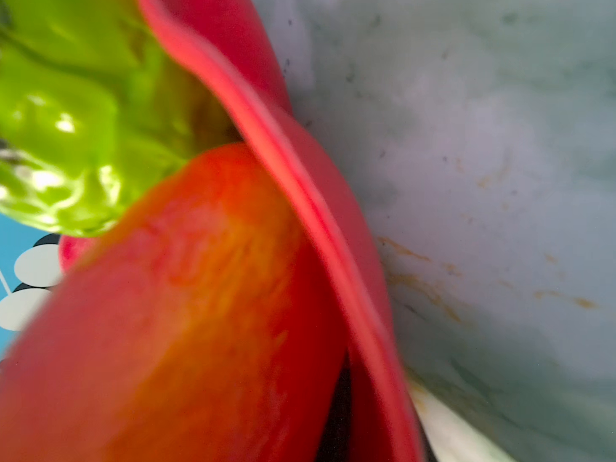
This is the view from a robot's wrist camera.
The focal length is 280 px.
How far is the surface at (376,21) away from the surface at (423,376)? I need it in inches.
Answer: Approximately 3.9 inches.
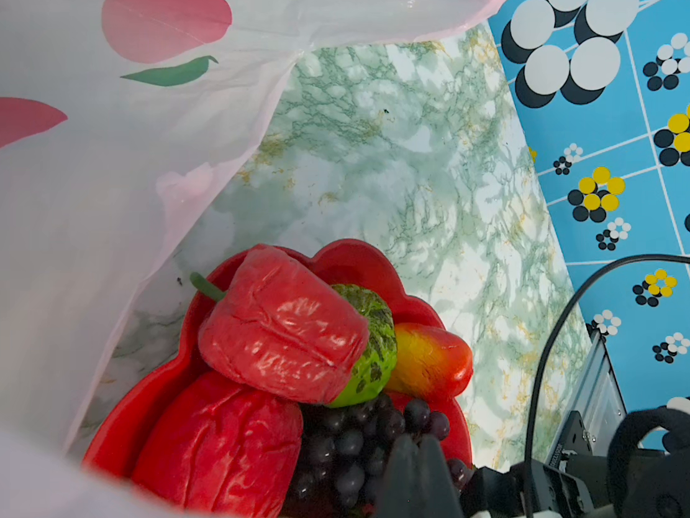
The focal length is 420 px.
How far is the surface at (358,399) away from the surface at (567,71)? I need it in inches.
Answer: Approximately 25.7 inches.
